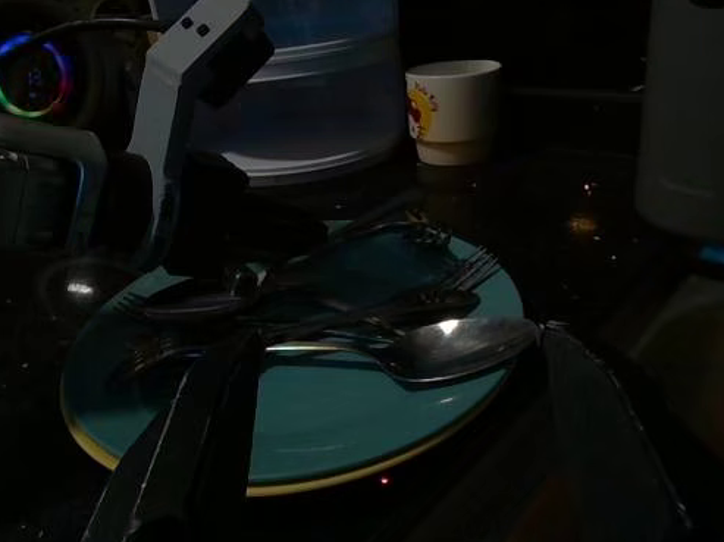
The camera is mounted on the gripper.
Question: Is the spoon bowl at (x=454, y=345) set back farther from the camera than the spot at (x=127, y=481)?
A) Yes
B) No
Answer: A

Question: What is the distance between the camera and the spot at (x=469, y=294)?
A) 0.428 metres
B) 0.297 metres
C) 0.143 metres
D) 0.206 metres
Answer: B

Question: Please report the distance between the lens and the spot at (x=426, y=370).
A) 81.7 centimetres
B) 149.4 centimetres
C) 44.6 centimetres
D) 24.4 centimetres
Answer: D

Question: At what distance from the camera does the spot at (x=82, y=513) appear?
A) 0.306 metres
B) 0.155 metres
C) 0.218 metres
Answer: C

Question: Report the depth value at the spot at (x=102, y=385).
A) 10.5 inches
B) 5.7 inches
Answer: A

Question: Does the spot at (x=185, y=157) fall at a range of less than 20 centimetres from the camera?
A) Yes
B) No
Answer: B

